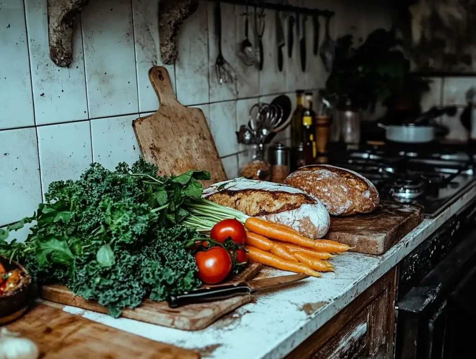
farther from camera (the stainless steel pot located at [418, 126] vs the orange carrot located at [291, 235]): stainless steel pot
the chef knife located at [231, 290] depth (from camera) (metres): 1.4
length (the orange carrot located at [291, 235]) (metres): 0.2
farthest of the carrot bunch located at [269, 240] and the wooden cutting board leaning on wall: wooden cutting board leaning on wall
